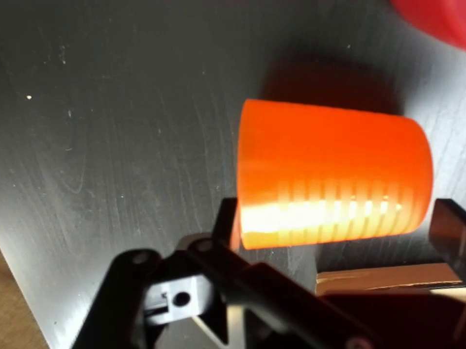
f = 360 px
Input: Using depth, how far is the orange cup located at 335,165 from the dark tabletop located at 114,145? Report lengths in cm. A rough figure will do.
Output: 17
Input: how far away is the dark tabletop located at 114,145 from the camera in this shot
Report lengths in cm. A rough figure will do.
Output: 24
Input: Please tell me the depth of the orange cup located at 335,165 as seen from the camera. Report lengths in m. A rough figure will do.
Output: 0.14
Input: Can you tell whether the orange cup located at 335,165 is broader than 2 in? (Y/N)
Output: Y.
